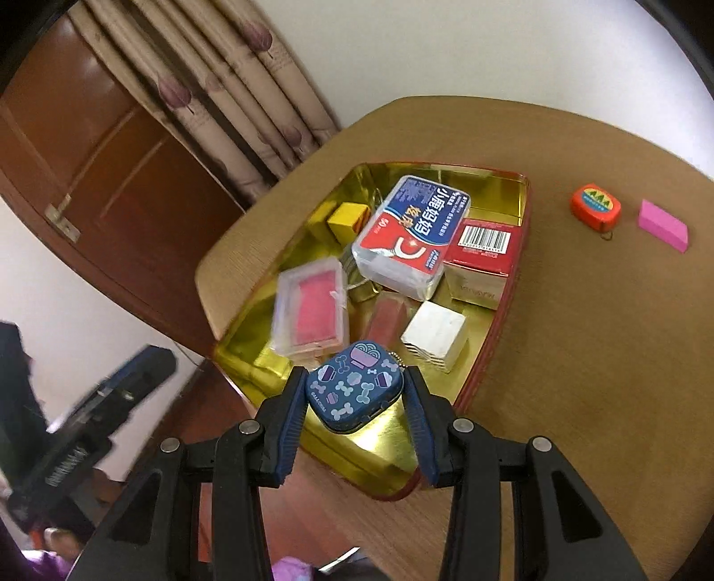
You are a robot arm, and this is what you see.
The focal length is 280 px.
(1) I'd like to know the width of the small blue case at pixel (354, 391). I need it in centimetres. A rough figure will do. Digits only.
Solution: 4
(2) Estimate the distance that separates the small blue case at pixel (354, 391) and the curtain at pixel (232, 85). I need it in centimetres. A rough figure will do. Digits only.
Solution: 100
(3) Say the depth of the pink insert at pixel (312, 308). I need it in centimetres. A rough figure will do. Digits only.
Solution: 20
